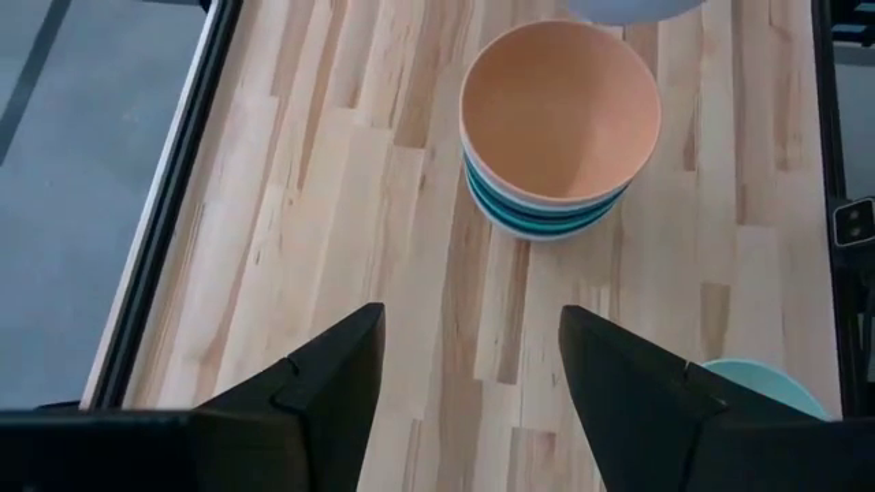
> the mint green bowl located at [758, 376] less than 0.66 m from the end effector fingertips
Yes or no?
yes
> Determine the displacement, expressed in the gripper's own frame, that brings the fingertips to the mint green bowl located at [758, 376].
0.258 m to the right, then 0.172 m down, then 0.216 m forward
